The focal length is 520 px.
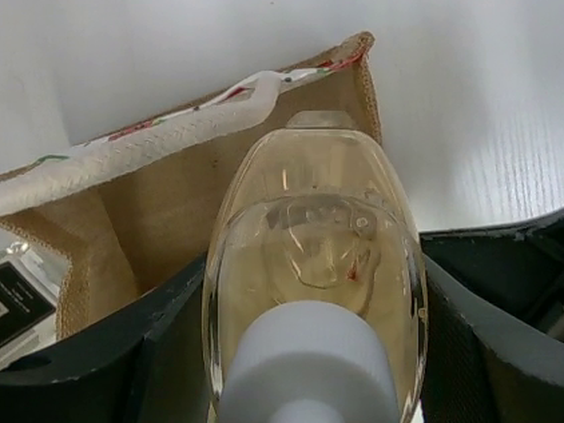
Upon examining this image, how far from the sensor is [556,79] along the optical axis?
1.216 feet

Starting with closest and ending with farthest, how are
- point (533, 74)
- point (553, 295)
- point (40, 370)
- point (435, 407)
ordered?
point (40, 370), point (435, 407), point (553, 295), point (533, 74)

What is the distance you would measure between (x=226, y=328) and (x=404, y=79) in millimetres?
317

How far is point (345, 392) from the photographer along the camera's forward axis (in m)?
0.08

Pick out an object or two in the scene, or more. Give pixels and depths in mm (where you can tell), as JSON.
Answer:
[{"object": "white rope handle", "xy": [128, 150]}, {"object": "canvas bag", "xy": [143, 211], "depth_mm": 406}, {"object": "amber bottle", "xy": [313, 263], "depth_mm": 105}]

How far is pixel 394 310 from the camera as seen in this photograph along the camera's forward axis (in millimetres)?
106

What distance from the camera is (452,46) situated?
1.226ft

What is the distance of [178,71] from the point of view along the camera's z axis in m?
0.39

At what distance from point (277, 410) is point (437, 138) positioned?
0.34 meters

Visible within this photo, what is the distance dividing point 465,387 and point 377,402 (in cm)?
2.0

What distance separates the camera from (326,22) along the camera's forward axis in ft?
1.24

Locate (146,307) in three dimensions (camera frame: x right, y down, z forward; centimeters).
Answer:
(-2.6, 1.9, 10.4)

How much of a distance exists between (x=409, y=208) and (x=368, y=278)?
0.30 metres

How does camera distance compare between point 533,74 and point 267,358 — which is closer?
point 267,358

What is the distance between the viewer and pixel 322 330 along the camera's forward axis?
0.268ft

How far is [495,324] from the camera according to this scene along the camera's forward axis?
91 millimetres

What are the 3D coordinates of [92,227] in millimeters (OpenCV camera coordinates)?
(-112, 9, 315)

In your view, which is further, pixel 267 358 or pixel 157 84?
pixel 157 84
